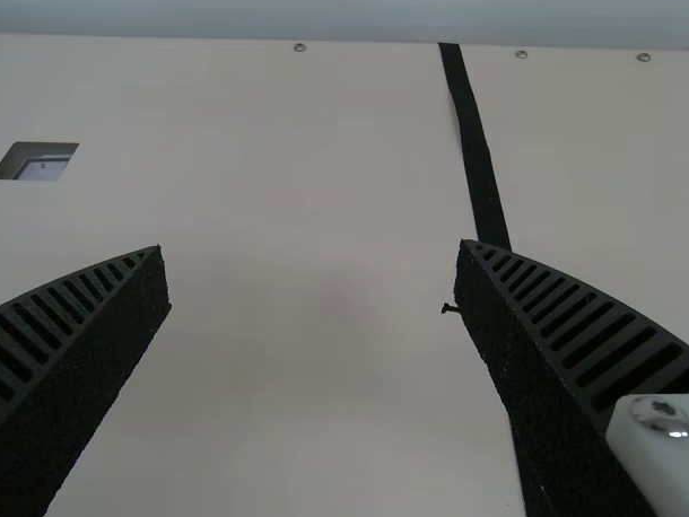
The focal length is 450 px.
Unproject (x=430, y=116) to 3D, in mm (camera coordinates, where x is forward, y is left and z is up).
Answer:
(441, -86, 140)

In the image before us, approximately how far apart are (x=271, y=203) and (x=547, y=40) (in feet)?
1.39

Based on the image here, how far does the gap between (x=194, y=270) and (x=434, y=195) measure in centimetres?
20.2

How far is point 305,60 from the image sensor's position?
1.641ft

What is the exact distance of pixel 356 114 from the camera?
441mm

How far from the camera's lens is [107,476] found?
9.59 inches

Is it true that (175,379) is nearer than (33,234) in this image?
Yes

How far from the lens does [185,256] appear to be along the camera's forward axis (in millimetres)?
335

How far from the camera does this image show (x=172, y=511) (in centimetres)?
23.4

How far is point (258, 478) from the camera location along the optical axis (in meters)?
0.24

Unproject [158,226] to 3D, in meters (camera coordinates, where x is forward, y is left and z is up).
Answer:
(0.354, 0.149, 0.026)

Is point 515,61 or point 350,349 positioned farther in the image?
point 515,61

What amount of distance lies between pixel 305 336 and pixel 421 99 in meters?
0.29

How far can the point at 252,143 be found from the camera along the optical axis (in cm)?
41.5

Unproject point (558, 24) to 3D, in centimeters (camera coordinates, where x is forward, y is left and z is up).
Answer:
(53.5, -25.9, 28.3)

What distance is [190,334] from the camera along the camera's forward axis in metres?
0.30

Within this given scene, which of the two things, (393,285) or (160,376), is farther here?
(393,285)

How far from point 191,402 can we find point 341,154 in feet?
0.81

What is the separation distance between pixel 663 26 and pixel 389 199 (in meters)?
0.44

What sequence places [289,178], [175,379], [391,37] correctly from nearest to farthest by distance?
[175,379], [289,178], [391,37]

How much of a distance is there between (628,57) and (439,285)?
1.330 feet

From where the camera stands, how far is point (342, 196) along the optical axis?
0.37 meters

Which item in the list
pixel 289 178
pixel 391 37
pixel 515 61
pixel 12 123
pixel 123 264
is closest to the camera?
pixel 123 264
